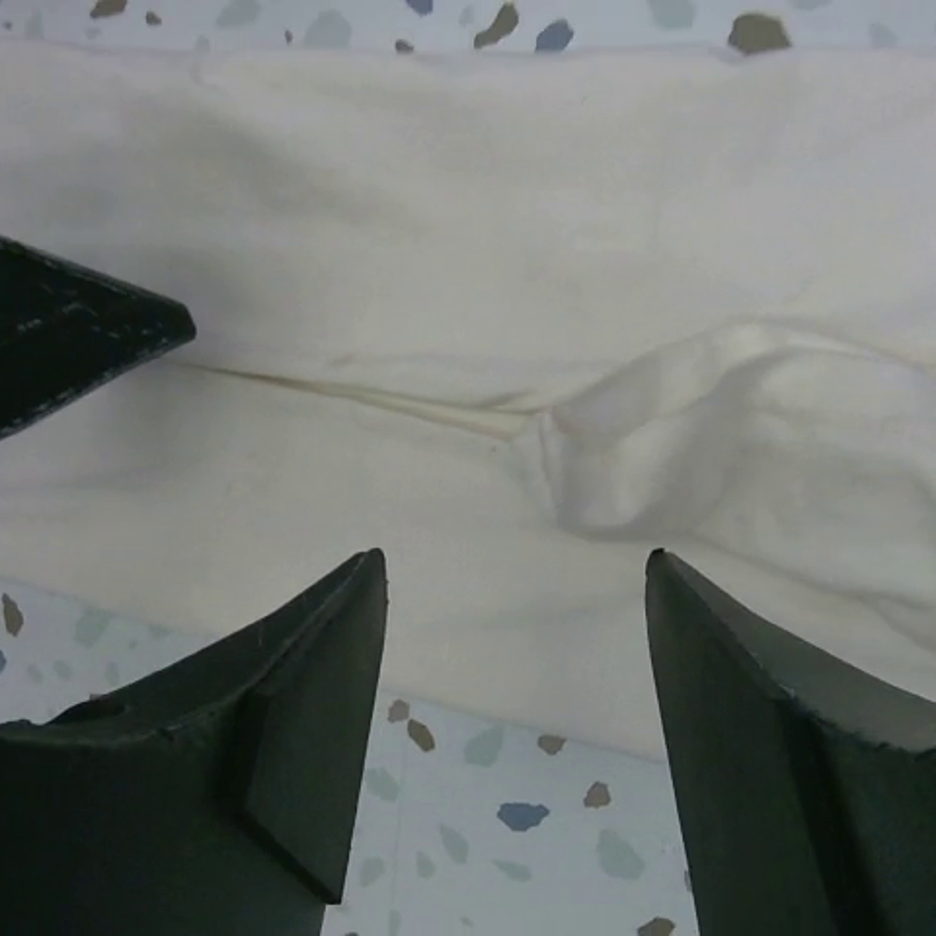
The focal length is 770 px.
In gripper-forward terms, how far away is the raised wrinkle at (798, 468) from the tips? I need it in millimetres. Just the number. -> 83
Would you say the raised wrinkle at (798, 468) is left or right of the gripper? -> right
